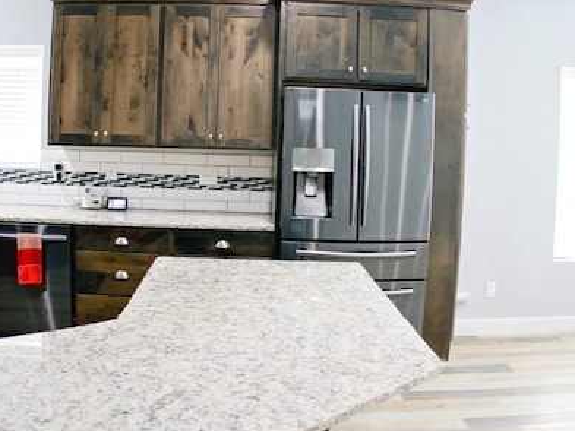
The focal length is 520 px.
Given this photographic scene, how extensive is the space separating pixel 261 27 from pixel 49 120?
1563 mm

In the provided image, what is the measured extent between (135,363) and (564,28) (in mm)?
4229

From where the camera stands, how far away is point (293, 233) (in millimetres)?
3248

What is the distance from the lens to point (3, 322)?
331cm

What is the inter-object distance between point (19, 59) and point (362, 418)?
3.34m

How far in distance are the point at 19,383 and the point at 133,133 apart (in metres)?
2.54

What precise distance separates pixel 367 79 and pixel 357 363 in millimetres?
2384

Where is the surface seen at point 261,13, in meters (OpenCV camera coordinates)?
(-0.17, -1.33, 3.34)

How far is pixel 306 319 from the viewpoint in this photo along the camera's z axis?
60.5 inches

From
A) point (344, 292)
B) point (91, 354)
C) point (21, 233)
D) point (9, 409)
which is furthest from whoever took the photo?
point (21, 233)

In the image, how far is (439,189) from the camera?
3.46 metres

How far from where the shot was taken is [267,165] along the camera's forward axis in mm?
3802

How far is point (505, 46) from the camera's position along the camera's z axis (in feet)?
13.1

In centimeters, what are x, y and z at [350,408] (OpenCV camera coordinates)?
(12, 37, 106)

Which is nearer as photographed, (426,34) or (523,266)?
(426,34)

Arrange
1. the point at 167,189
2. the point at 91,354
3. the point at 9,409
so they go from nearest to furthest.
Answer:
1. the point at 9,409
2. the point at 91,354
3. the point at 167,189

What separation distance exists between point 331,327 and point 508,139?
3.20 m

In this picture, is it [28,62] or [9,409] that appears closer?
[9,409]

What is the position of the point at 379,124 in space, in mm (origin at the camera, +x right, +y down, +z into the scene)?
(558, -559, 3204)

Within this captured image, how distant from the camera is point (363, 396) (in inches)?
43.5

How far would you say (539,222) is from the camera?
4.28 metres

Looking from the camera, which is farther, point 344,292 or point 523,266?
point 523,266

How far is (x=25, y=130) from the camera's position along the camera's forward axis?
3.72 meters
